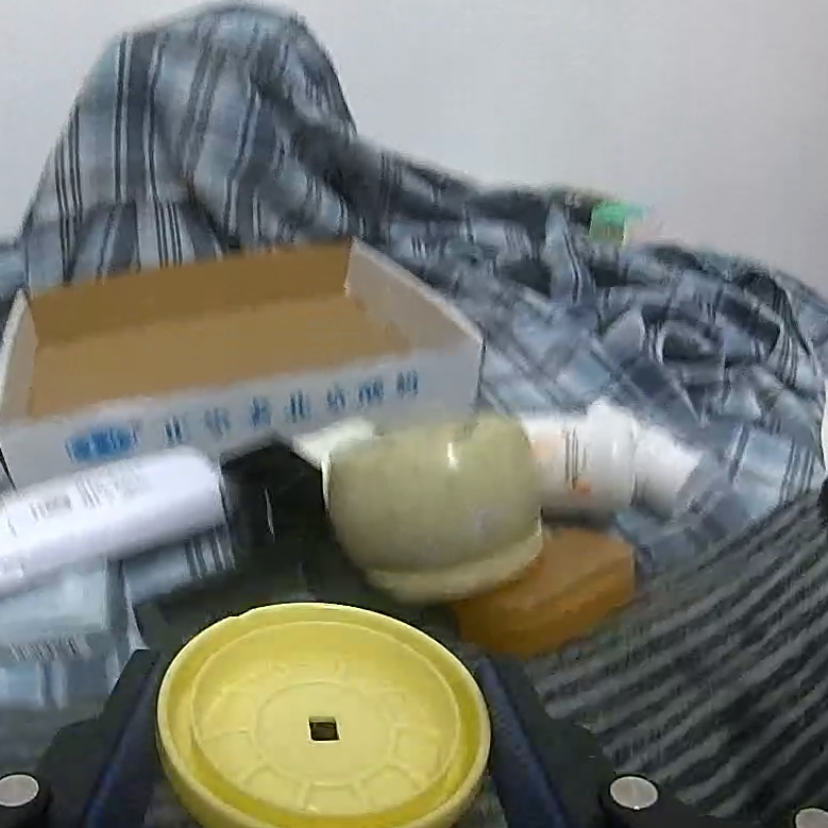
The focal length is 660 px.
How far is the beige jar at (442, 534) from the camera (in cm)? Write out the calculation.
True size: about 5.8 cm
Edges: (422, 424), (455, 602)
Size in pixels = sqrt((455 - 422)^2 + (602 - 424)^2) = 181 px
Depth = focal length * true size / size in pixels = 660 * 5.8 / 181 = 21.1 cm
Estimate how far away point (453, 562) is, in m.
0.198
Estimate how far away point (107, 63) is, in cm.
35.0
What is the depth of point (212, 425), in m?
0.293
